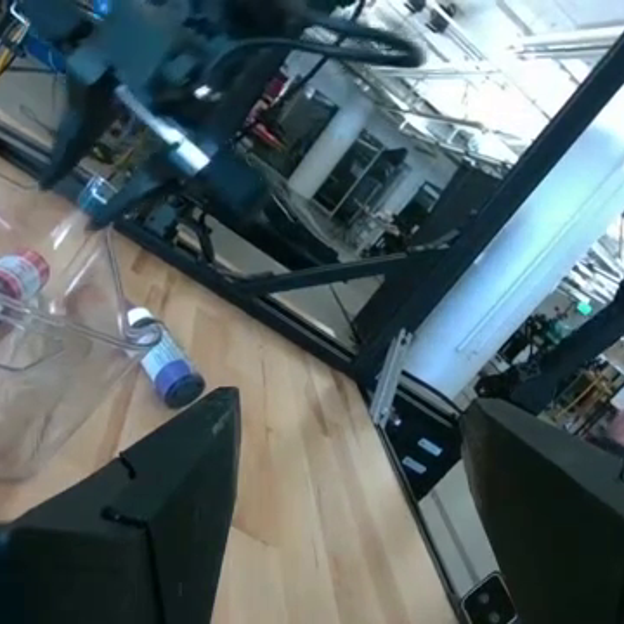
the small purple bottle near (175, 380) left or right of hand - left
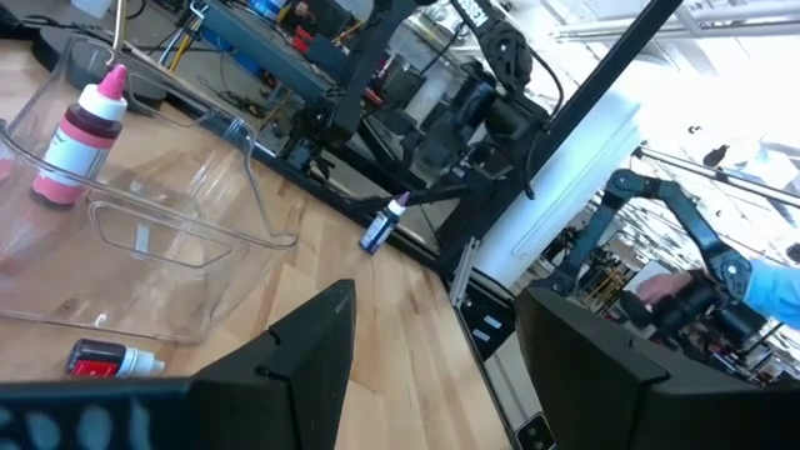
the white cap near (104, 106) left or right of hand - left
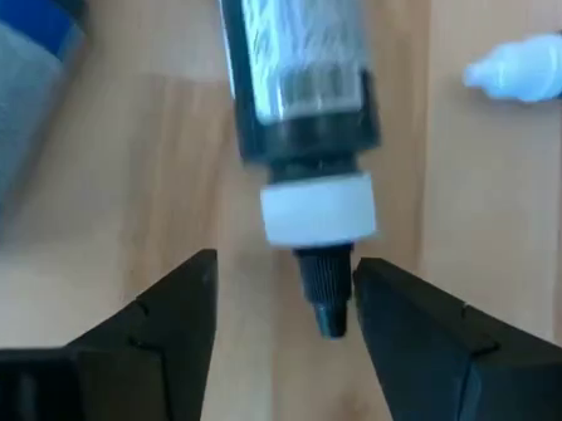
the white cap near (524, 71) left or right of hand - right
